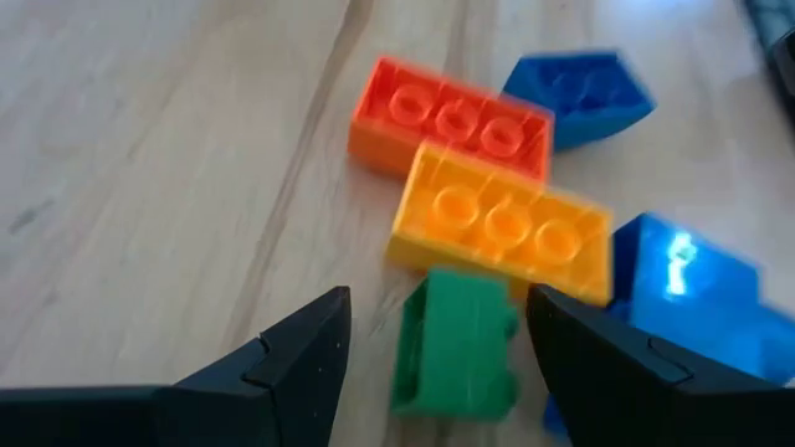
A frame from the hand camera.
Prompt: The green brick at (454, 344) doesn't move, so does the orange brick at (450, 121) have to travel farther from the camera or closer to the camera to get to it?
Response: closer

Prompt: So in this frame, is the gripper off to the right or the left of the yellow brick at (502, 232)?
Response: left

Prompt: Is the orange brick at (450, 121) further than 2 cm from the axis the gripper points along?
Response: yep

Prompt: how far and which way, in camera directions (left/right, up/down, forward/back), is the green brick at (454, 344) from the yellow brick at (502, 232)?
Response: left by 1.7 cm, down by 2.4 cm and back by 2.7 cm

